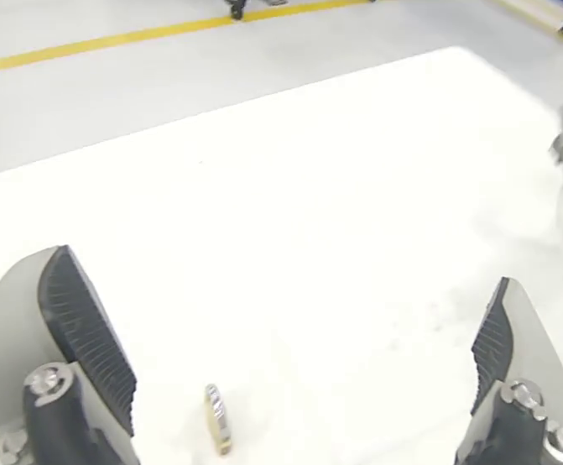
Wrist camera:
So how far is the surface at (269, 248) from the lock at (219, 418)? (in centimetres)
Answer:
about 17.2 cm
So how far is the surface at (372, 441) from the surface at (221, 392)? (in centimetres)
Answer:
about 12.8 cm
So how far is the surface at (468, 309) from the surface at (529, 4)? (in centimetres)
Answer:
about 312.1 cm
